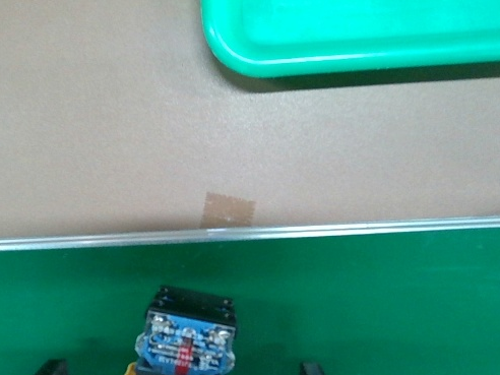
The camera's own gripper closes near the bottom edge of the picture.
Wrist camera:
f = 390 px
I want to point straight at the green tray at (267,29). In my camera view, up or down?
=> up
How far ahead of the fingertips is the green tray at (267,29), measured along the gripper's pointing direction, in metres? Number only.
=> 0.071
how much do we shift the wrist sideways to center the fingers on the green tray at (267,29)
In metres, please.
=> right: 0.042
